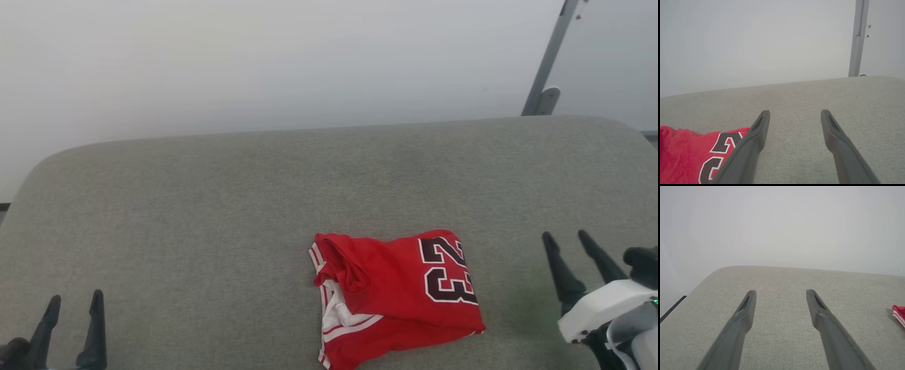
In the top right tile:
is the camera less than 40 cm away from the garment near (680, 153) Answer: yes
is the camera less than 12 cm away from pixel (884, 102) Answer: no
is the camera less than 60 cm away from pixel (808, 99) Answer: yes
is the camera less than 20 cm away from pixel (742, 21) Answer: no
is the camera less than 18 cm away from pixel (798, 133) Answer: no
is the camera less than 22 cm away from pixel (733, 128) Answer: no
